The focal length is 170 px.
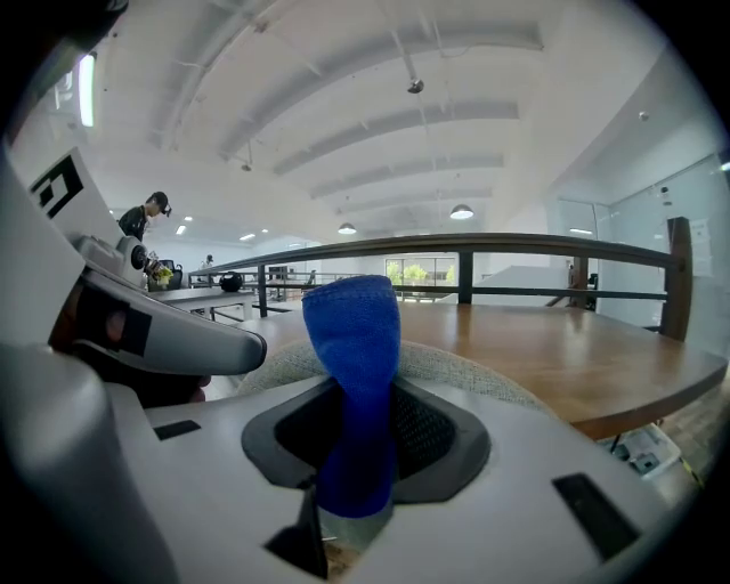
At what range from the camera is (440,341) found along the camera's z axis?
0.277 m

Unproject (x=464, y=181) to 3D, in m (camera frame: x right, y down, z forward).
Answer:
(2.645, -2.931, 3.813)

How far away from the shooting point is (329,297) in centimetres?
9.3

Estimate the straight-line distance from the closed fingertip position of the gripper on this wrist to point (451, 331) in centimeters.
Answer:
28.3

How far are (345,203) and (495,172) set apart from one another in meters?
4.486

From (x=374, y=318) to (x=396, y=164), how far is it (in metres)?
4.804

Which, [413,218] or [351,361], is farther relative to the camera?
[413,218]

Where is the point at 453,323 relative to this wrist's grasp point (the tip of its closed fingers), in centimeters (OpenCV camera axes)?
(21.3, 2.4, 27.3)

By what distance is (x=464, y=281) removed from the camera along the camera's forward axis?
0.666 meters

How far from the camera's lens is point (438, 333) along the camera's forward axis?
316mm

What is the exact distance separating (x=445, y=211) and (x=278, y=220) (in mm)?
5644

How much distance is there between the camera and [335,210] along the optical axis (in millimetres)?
5831

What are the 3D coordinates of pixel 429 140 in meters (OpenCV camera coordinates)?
(1.290, -3.067, 2.748)

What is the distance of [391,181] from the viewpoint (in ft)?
13.900

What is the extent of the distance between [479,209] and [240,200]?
24.627ft

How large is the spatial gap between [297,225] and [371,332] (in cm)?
639.9

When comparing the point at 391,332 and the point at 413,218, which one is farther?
the point at 413,218

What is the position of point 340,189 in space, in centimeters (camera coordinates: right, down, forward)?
(-74.3, -292.9, 455.5)

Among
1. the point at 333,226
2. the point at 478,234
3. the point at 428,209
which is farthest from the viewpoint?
the point at 333,226

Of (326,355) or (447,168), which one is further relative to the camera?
(447,168)

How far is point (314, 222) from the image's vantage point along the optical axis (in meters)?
5.840

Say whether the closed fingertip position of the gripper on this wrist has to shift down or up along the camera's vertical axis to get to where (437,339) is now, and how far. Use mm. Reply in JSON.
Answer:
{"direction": "down", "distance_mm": 32}

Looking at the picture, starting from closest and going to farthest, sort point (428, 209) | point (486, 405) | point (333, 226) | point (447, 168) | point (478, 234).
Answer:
point (486, 405), point (478, 234), point (447, 168), point (428, 209), point (333, 226)

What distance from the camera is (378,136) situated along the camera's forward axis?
108.65 inches

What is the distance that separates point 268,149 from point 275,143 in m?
0.264

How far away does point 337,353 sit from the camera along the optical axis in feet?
0.294

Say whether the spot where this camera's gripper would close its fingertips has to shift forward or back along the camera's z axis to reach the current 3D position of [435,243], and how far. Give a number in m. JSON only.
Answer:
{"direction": "forward", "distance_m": 0.586}
